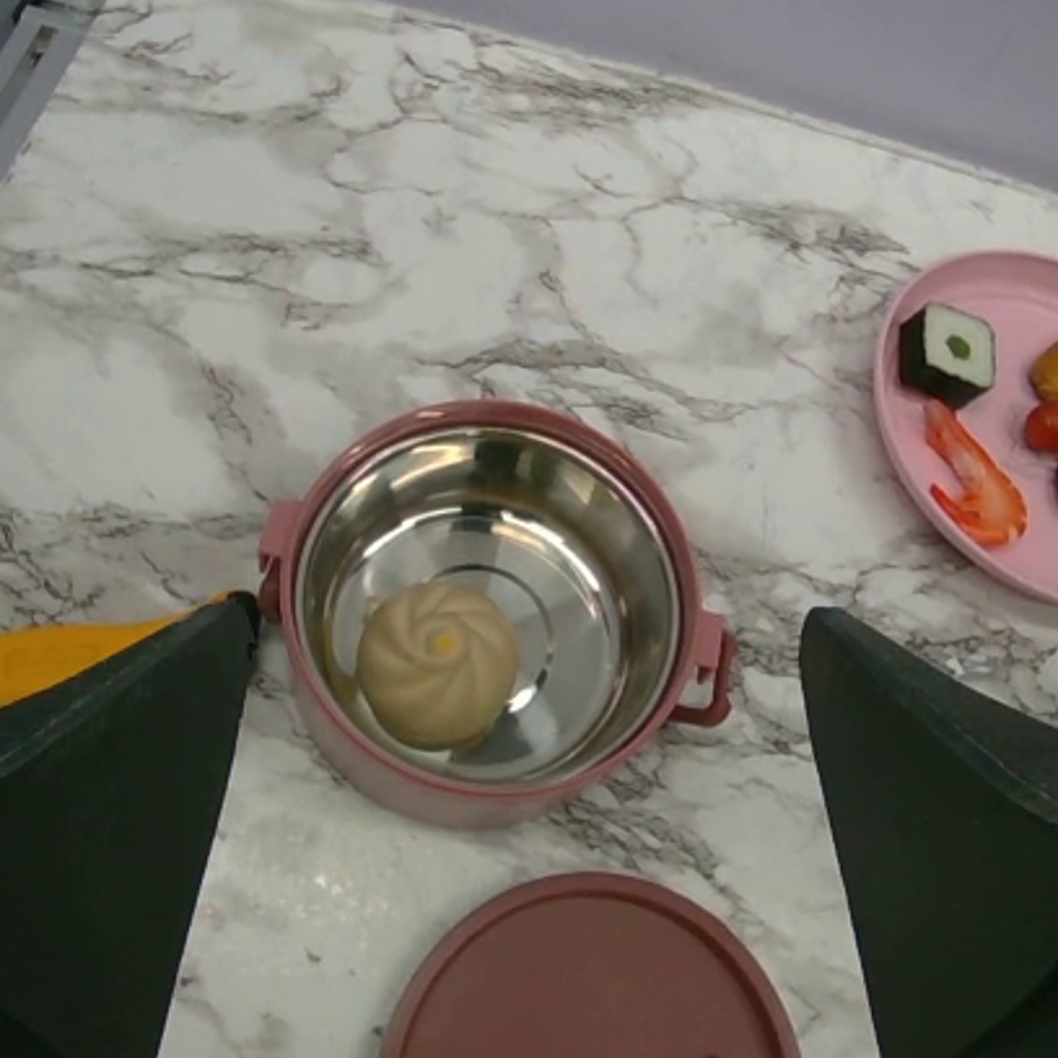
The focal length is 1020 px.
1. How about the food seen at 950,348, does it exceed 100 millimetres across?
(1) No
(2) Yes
1
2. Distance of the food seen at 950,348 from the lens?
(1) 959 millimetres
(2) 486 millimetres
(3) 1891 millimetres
2
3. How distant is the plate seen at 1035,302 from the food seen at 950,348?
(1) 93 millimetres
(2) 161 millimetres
1
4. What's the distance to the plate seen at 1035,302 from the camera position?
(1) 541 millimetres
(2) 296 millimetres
1
